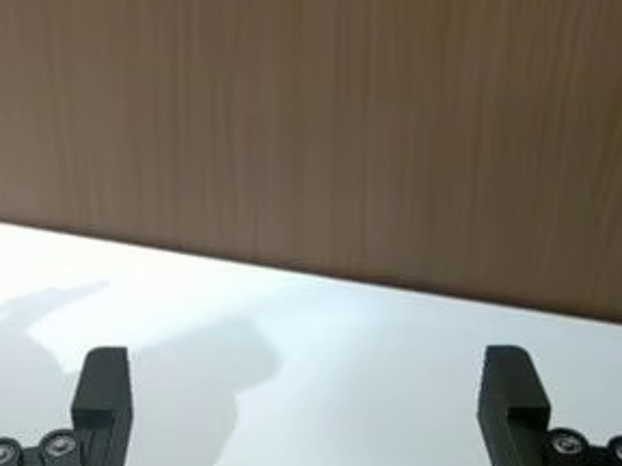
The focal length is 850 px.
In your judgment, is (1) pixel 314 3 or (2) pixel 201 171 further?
(2) pixel 201 171

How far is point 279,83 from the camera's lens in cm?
43.7

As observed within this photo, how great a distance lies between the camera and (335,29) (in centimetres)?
41.4

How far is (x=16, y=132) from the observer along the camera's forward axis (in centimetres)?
49.7

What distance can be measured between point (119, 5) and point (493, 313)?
254 millimetres

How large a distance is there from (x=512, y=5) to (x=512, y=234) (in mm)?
118

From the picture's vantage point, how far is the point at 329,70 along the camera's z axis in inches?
16.77

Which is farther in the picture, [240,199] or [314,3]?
[240,199]

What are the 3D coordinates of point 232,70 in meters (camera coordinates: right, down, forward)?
(-0.042, -0.086, 0.440)

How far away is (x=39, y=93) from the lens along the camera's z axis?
1.572ft

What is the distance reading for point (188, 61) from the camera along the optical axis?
44.4 centimetres

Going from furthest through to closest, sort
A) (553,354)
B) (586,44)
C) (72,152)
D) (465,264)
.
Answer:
(72,152) > (465,264) > (553,354) > (586,44)

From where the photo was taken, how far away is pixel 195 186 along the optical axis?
481 mm

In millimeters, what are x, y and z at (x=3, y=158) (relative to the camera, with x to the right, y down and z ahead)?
(-190, -46, 509)

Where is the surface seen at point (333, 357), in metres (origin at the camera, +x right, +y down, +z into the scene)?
(0.010, 0.059, 0.414)

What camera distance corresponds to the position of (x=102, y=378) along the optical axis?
162 millimetres

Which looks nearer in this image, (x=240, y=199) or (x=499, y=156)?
(x=499, y=156)

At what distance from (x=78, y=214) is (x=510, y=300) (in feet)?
0.845

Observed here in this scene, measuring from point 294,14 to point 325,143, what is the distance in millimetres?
70

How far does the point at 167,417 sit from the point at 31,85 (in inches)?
8.68

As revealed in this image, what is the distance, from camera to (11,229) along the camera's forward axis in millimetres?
524

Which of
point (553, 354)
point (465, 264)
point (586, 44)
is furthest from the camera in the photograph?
point (465, 264)
